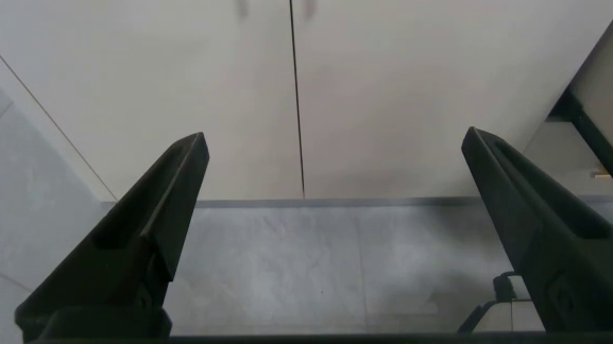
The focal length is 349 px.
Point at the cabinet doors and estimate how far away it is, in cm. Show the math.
Location: (291, 90)
Edges: (20, 81), (294, 81)
Apparent size = 294 - 20 = 274 px
True size ~ 37.6 cm
Depth = focal length * true size / apparent size = 349 * 37.6 / 274 = 47.9 cm
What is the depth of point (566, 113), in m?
0.524
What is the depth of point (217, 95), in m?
0.493
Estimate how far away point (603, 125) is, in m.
0.457
